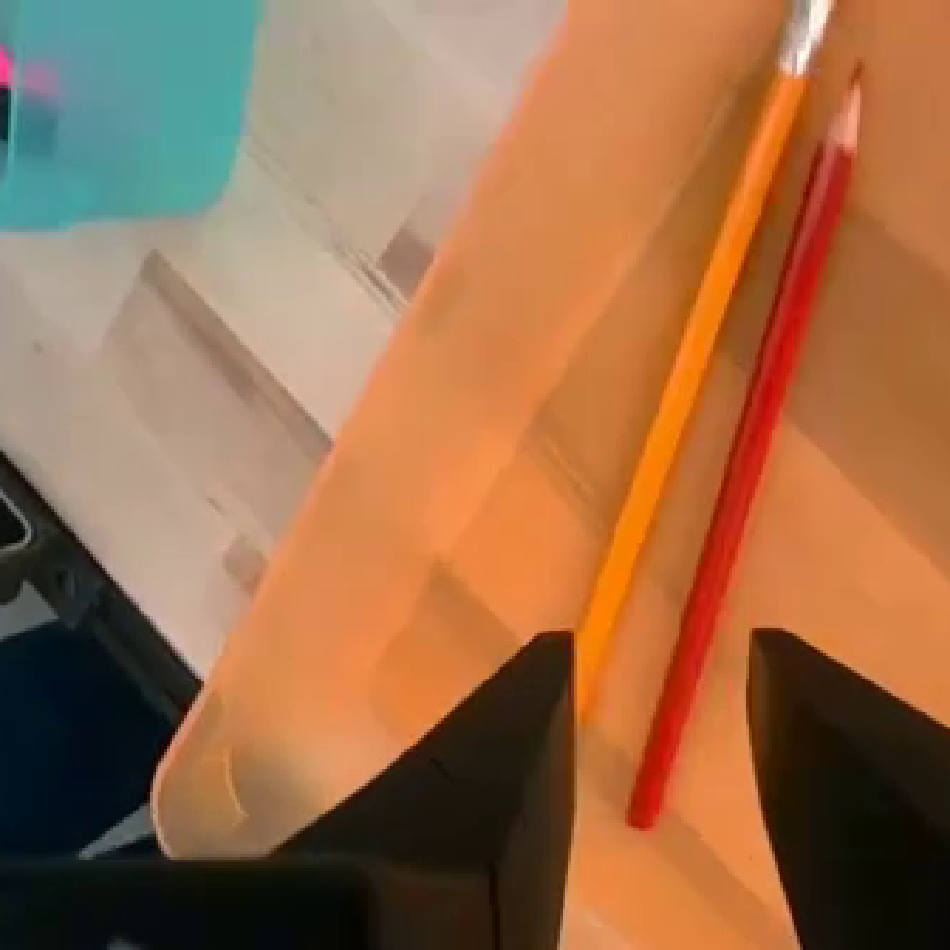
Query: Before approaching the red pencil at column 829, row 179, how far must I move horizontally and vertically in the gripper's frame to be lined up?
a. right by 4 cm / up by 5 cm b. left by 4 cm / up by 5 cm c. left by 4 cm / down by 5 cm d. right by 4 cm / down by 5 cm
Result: a
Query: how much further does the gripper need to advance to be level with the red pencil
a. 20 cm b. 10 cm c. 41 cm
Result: b
